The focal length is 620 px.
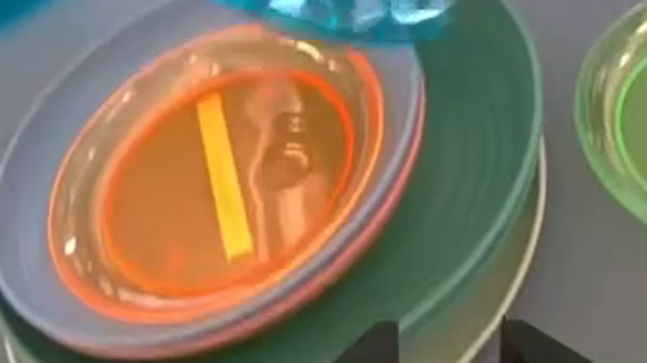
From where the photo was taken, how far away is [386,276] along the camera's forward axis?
23.3cm

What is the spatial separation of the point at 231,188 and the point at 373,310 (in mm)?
95

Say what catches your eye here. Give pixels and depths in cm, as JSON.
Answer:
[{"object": "orange plate", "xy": [203, 174], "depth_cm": 29.5}]

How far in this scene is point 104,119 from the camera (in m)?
0.309

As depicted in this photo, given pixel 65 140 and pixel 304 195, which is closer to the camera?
pixel 304 195

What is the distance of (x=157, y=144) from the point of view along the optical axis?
310 millimetres

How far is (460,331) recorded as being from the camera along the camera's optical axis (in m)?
0.222

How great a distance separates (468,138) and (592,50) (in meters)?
0.090

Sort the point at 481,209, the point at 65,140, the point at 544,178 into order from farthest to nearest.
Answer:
the point at 65,140 > the point at 544,178 > the point at 481,209

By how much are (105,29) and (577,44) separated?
311mm

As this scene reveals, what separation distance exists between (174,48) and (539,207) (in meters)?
0.192

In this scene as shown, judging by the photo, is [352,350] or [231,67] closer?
[352,350]

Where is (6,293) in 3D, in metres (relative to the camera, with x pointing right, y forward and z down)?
(-0.126, 0.257, 0.045)

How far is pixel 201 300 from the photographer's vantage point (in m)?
0.234

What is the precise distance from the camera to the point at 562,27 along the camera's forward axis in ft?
1.041

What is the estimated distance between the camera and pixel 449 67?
28.8cm

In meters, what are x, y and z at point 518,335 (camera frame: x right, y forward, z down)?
(0.031, 0.095, 0.025)

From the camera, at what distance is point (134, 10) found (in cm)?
45.2
